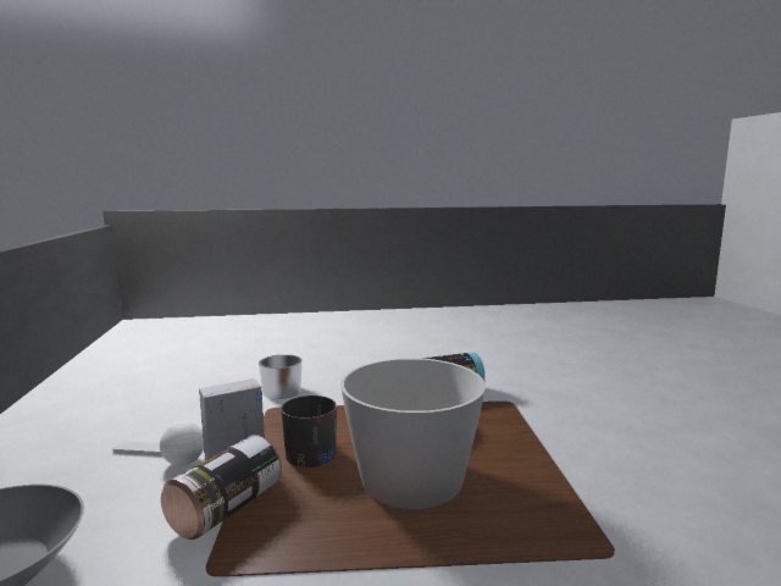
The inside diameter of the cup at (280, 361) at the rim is 65 mm.
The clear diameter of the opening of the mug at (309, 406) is 71 mm.
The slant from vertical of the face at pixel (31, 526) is 46 deg.
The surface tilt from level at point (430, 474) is 79 deg.
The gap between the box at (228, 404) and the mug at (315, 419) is 24 mm.
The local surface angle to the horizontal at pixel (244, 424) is 90 deg.
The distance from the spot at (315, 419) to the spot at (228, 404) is 109 mm.
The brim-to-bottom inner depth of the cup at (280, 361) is 50 mm.
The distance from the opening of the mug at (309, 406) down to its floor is 65 mm.
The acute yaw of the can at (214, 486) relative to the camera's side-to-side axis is 59 deg.
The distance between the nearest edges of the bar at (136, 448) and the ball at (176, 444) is 11 mm.
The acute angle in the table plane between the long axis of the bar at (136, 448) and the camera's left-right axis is 7 deg.
